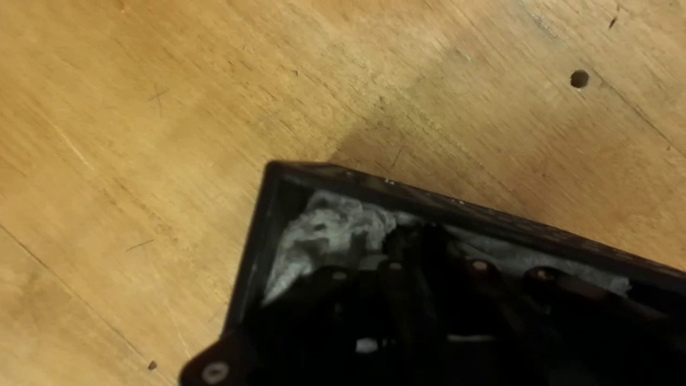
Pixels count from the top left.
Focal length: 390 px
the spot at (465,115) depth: 8.8 in
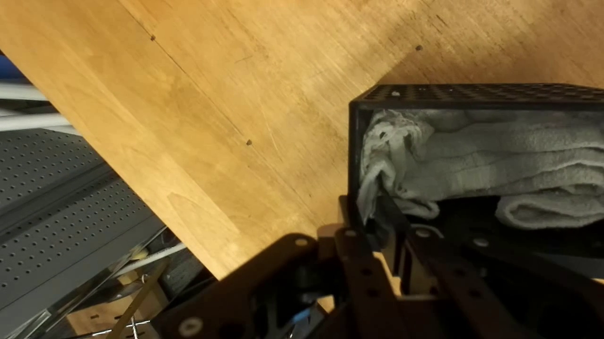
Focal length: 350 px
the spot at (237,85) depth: 12.7 in
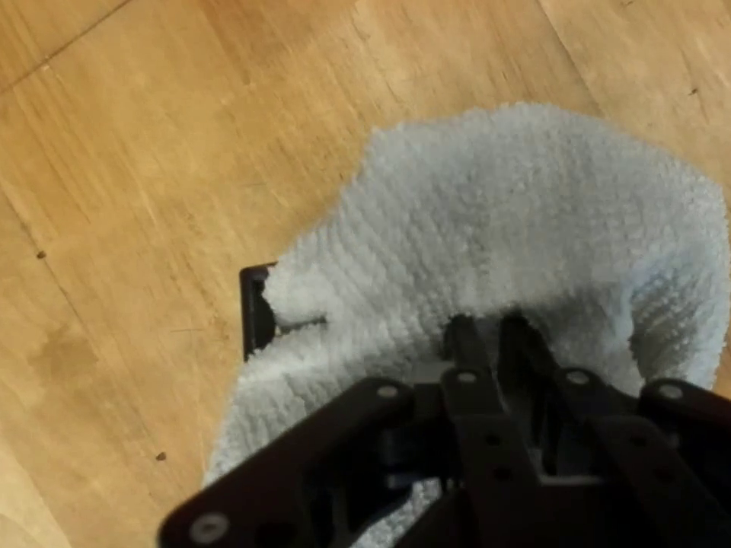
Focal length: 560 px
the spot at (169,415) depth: 12.9 in
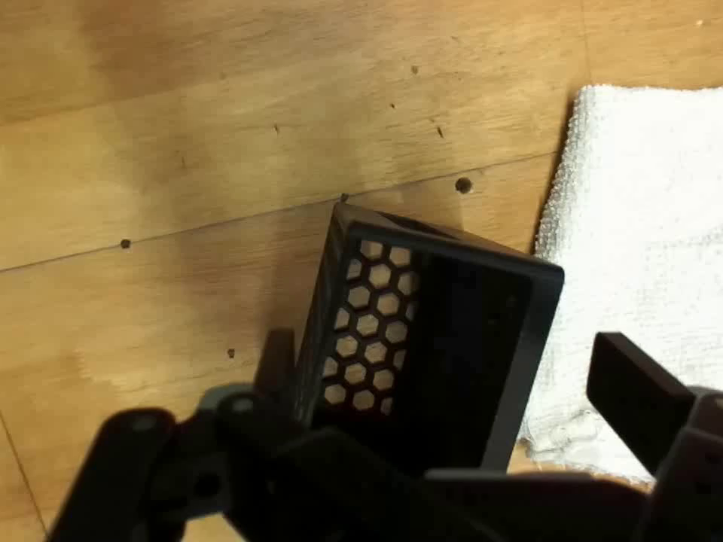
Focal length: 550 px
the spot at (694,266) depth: 13.3 in
